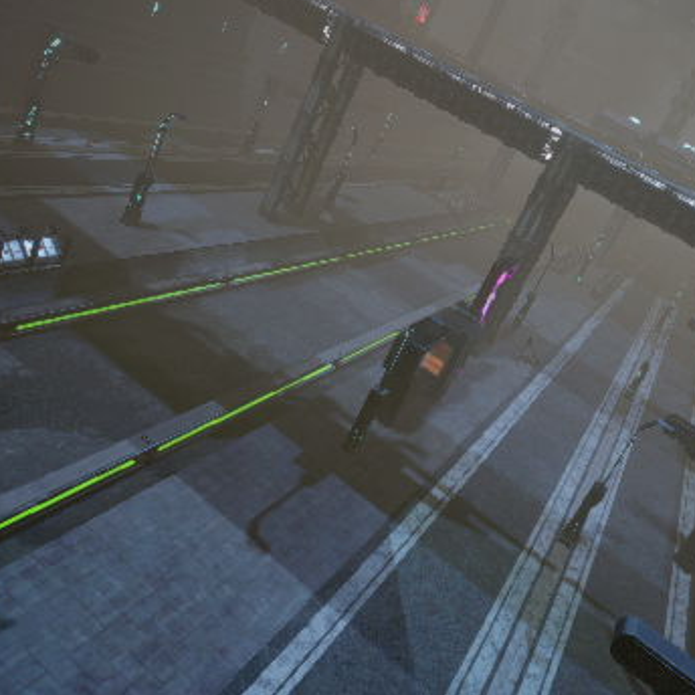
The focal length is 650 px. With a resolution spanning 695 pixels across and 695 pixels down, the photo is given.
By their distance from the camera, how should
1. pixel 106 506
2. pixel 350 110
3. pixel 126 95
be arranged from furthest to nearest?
pixel 350 110 > pixel 126 95 > pixel 106 506

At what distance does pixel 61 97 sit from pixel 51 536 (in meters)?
29.4

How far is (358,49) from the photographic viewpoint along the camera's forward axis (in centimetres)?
3119

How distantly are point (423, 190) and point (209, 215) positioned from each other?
93.3 ft

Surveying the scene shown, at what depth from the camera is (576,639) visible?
1946 cm

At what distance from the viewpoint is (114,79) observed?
3972 centimetres

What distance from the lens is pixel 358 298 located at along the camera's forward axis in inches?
1415

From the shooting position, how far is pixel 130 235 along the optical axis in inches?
1170

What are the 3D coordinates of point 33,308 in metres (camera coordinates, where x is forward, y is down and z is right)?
(23.79, -1.58, -10.12)

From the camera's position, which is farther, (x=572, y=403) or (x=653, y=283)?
(x=653, y=283)

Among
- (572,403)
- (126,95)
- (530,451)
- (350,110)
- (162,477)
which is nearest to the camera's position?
(162,477)

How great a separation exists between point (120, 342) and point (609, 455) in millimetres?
21127

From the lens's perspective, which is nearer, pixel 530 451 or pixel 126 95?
pixel 530 451

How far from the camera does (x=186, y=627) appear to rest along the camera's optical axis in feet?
52.4

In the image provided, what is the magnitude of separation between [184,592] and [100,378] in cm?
913

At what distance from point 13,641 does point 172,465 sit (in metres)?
6.73

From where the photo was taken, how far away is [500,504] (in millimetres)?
23428

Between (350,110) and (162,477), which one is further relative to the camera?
(350,110)

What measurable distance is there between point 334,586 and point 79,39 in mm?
32804

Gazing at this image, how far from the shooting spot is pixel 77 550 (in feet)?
54.5

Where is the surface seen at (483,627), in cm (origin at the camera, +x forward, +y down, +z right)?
(1869, 747, 390)

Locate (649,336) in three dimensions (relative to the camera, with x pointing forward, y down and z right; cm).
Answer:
(4781, -80, 2370)

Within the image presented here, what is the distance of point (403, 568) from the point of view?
19.4 meters
